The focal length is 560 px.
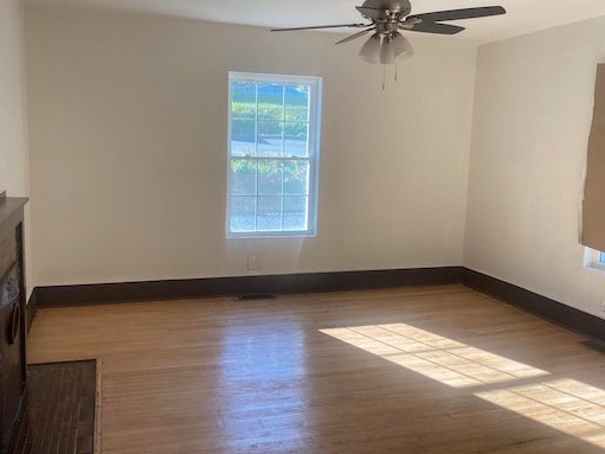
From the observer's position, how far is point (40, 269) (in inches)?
186

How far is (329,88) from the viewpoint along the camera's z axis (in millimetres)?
5275

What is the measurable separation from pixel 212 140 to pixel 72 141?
118 cm

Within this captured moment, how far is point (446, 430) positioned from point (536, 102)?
3.22 metres

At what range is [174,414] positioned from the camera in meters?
3.00

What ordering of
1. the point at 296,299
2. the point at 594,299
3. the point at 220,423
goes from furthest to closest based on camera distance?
the point at 296,299
the point at 594,299
the point at 220,423

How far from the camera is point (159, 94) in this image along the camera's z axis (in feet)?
15.7

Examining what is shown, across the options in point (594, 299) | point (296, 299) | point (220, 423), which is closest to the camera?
point (220, 423)

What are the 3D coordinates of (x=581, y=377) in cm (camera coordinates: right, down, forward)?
(182, 98, 368)

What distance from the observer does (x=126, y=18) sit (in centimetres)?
461

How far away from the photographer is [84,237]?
479cm

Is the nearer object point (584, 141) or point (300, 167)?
point (584, 141)

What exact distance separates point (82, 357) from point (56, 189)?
1658 mm

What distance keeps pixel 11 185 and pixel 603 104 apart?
4.28m

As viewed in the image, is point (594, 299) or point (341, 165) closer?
point (594, 299)

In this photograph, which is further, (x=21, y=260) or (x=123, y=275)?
(x=123, y=275)

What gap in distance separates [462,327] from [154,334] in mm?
2458

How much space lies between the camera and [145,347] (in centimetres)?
390

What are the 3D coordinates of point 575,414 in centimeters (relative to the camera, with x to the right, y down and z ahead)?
(154, 105, 317)

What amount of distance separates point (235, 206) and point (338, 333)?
1654 mm

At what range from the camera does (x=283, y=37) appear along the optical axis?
507cm

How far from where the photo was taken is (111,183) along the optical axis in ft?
15.8

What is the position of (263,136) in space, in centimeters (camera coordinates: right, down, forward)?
(-37, -85, 523)
